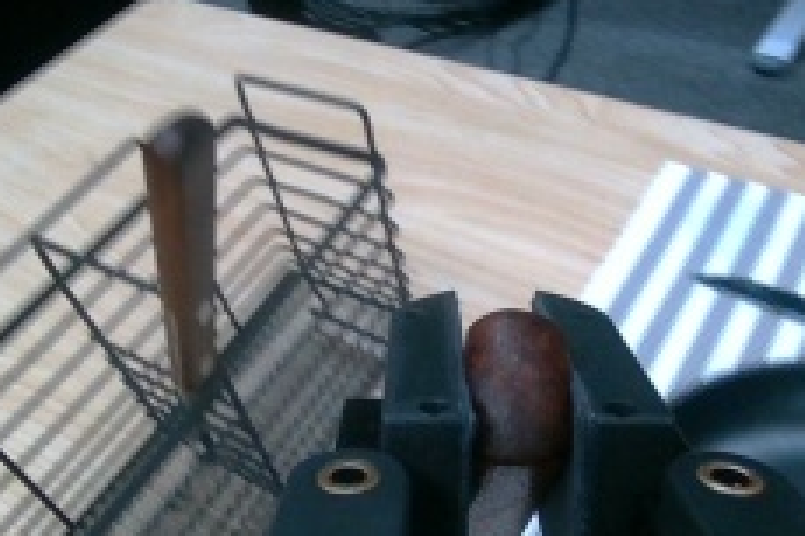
Let me know the depth of the wooden-handled utensil at (180, 145).
=> roughly 16.0 centimetres
How wide do my fingers need to spread to hold the wooden-handled utensil at (180, 145)?
=> roughly 1.5 centimetres
